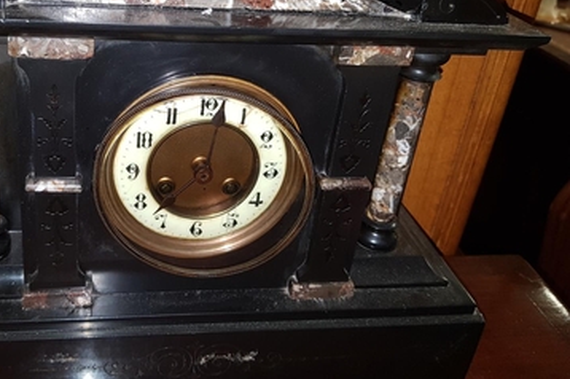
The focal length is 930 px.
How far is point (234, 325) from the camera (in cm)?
62.1
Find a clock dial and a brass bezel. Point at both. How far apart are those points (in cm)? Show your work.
Clock dial: at (204, 175), depth ≈ 59.2 cm
Brass bezel: at (228, 242), depth ≈ 61.9 cm
Difference across the image ≈ 4.9 cm
Depth difference = 61.9 - 59.2 = 2.7 cm
Total distance = sqrt(difference across the image^2 + depth difference^2) = sqrt(4.9^2 + 2.7^2) = 5.6 cm
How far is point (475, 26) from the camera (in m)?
0.57
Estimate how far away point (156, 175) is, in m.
0.59
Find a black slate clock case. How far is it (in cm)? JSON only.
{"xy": [124, 40], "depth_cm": 55.1}
